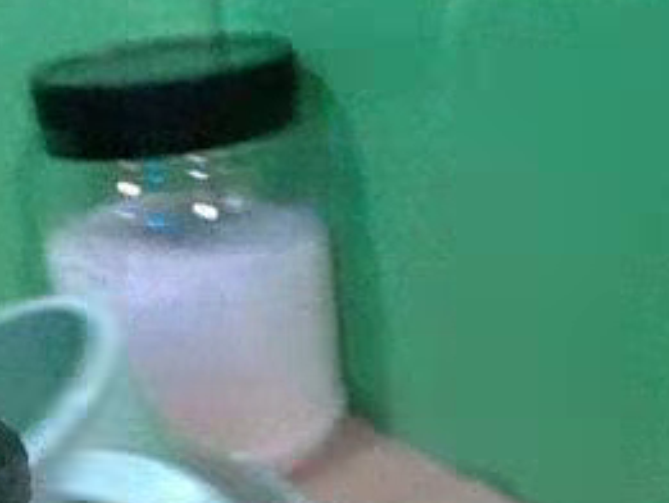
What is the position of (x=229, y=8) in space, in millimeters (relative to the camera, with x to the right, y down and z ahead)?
(-45, -102, 455)

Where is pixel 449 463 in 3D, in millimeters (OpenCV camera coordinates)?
(44, 80, 391)

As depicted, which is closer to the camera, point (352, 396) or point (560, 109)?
point (560, 109)

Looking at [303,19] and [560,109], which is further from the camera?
[303,19]

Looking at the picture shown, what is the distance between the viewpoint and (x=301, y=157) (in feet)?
1.336

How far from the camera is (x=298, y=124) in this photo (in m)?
0.408

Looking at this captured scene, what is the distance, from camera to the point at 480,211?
358 millimetres

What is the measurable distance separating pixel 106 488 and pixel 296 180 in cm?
21.3

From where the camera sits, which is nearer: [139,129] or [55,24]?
[139,129]

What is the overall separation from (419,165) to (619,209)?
0.286 ft

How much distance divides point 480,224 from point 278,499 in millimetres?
140

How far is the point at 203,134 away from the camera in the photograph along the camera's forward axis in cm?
36.5

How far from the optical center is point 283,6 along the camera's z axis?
0.423 meters

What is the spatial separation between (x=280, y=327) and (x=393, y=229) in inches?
2.22

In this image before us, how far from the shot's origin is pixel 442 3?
0.351 metres

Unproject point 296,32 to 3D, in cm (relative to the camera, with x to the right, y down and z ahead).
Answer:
(-1.6, -8.5, 42.1)

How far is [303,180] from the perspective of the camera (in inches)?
16.04

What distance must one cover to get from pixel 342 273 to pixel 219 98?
0.101m

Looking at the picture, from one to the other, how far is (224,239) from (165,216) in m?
0.022

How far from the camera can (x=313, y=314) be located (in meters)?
0.411

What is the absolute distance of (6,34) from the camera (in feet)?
1.435
